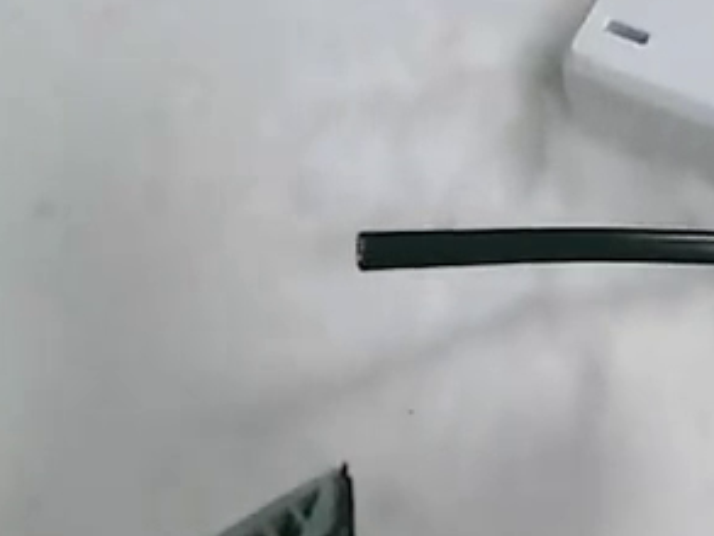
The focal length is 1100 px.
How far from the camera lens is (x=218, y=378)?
184mm

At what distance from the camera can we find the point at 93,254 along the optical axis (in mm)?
200

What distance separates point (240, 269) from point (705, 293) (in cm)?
7.7

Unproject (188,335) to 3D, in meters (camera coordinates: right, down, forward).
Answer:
(-0.029, 0.011, 0.189)

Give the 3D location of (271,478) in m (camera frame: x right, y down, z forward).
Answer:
(-0.014, 0.034, 0.175)

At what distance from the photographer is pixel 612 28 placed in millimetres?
167

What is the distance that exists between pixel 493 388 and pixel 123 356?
0.065 m

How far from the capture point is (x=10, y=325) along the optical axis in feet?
0.654

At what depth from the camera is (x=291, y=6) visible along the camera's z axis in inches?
8.14

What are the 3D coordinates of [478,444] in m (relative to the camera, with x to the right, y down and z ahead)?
(0.019, 0.027, 0.168)

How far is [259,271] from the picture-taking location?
7.44 inches

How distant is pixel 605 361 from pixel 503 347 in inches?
0.63

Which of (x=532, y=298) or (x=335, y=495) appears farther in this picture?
(x=532, y=298)

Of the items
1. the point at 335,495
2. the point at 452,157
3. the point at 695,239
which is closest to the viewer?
the point at 335,495

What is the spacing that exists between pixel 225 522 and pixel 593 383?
62mm

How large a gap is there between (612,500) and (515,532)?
1.5 cm

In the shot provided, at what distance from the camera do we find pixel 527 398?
0.168 meters

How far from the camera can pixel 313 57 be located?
20.2cm

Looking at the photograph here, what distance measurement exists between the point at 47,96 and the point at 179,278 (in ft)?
0.163

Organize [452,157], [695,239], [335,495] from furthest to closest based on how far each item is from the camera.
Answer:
[452,157]
[695,239]
[335,495]

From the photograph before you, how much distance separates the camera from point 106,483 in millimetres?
183

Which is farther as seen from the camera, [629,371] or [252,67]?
[252,67]
